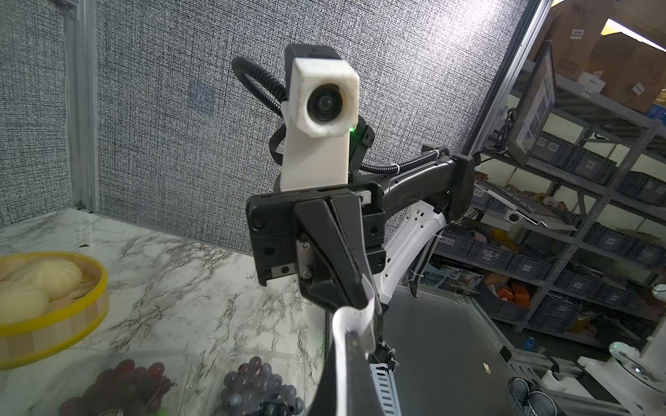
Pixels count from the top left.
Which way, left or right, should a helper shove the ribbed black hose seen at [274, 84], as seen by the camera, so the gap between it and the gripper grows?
Left
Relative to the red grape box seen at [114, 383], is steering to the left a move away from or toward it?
Toward
